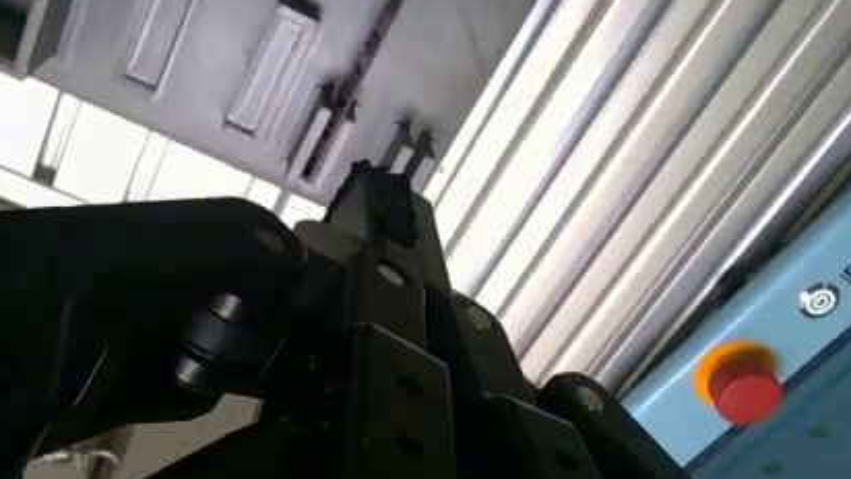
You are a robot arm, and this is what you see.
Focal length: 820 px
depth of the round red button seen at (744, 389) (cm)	35.3
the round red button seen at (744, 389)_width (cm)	2.7
